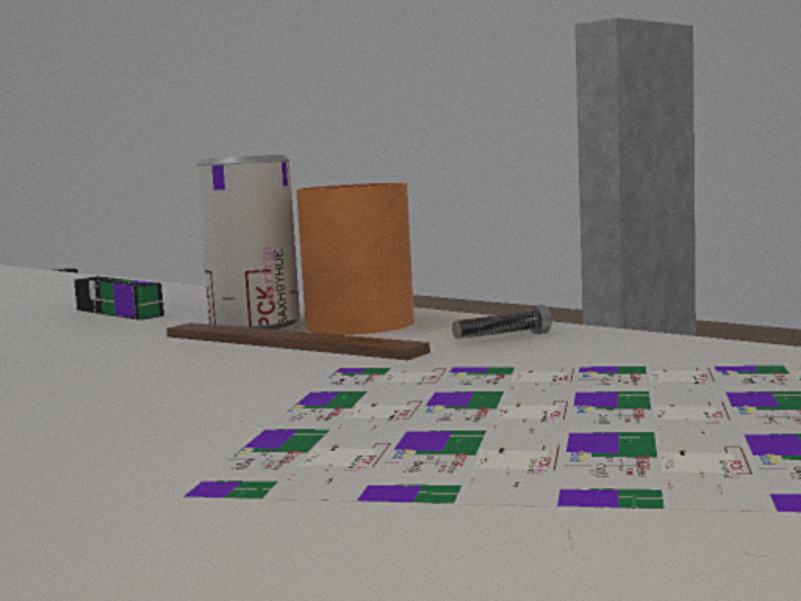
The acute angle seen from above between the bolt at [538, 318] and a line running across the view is 22 degrees.
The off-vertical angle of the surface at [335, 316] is 0 degrees.
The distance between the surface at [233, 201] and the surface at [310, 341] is 127 mm.
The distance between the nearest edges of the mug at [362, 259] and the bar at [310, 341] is 26 mm.
